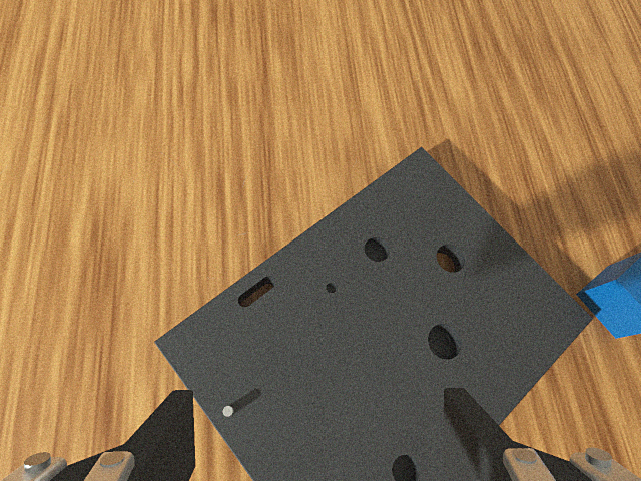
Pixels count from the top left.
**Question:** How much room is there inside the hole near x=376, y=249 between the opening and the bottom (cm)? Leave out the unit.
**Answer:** 1

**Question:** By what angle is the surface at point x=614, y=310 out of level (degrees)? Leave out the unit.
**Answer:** 90

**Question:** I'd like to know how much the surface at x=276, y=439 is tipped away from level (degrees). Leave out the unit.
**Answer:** 0

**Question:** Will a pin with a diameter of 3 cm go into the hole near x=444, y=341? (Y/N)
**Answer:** N

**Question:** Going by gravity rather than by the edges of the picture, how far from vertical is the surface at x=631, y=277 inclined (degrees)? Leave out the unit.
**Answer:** 90

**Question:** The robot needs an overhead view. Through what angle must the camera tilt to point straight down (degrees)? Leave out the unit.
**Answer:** 23

